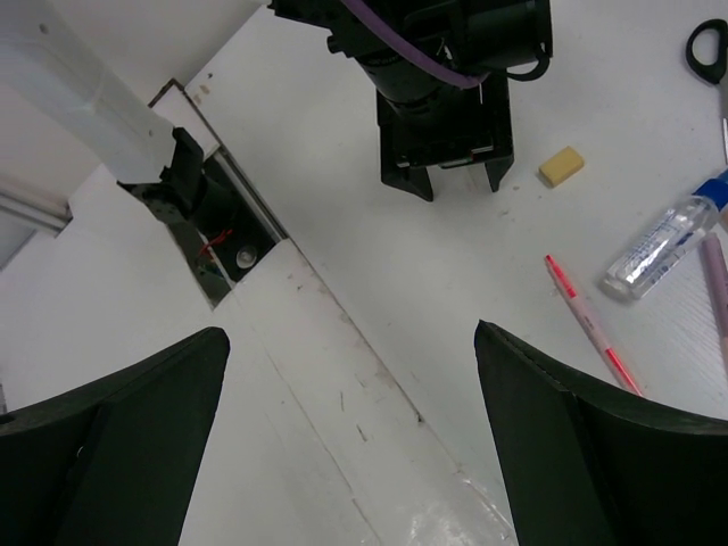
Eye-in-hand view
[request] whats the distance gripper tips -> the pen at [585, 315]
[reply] 28.3 cm
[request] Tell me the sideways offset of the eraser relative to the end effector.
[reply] Right by 18.7 cm
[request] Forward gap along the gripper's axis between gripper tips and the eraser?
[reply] 25.5 cm
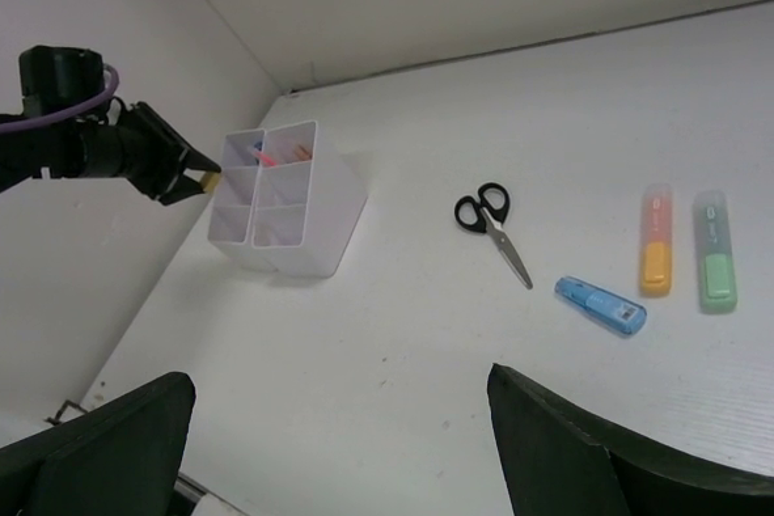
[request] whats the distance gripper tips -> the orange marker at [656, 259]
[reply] 40.0 cm
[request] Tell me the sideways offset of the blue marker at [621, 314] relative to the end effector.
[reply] Right by 23.0 cm
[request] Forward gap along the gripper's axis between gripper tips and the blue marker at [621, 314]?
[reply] 19.7 cm
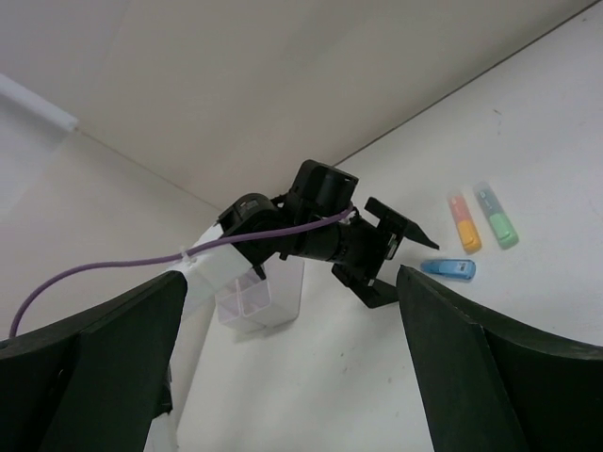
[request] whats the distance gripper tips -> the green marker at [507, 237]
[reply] 42.0 cm
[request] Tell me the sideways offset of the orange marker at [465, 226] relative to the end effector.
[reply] Right by 23.7 cm
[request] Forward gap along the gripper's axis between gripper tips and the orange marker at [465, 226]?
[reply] 25.9 cm
